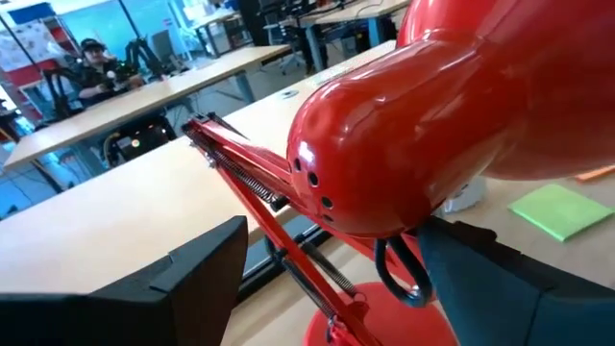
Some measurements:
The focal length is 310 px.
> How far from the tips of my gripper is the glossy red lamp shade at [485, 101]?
Roughly 61 mm
